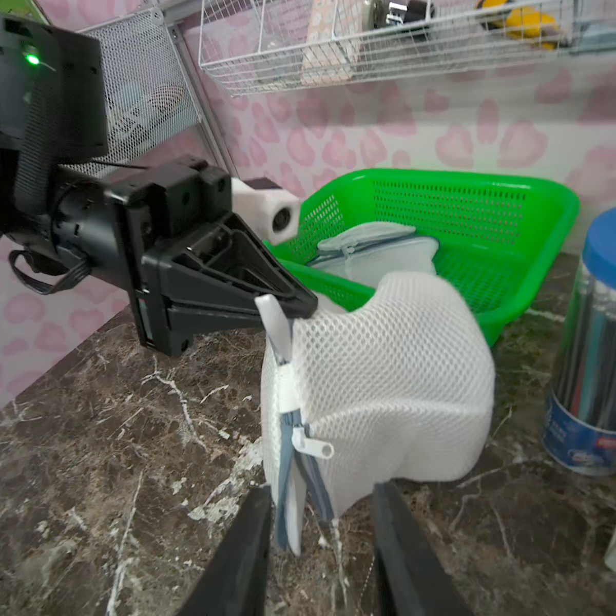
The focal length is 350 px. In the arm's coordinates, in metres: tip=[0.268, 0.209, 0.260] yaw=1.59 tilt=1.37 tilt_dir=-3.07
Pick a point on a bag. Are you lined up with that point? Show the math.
Bag: pixel (388, 383)
Where the gripper would land if lowered vertically: below the picture
Gap right in the picture ≈ 0.025 m
Gap up in the picture ≈ 0.080 m
Picture right, in the arm's axes = (cos(yaw), sin(yaw)) = (cos(1.59), sin(1.59)) = (-0.019, 1.000)
Picture up, in the arm's axes = (-sin(yaw), cos(yaw)) = (-1.000, -0.019)
Move = gap right × picture right + gap up × picture up = 0.025 × (-0.019, 1.000) + 0.080 × (-1.000, -0.019) = (-0.080, 0.023) m
New position = tip + move = (0.268, 0.209) + (-0.080, 0.023) = (0.188, 0.232) m
Distance to move = √((-0.080)² + 0.023²) = 0.083 m
Lined up (within 0.02 m)? 0.083 ≥ 0.02, so no
